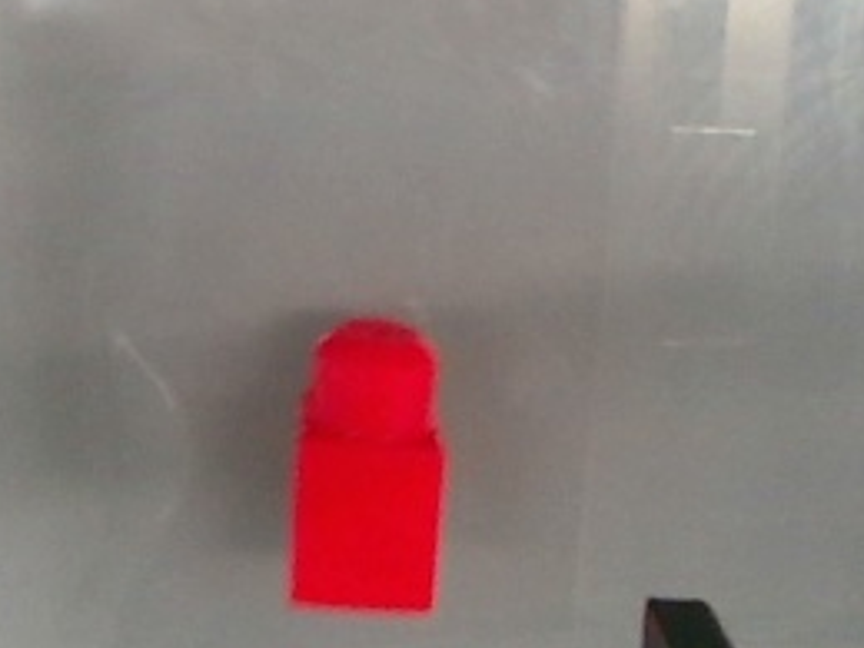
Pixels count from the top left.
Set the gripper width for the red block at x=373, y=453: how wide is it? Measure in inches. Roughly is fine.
1in
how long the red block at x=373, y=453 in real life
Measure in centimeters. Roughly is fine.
6cm
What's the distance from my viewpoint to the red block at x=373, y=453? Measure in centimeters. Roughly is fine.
26cm
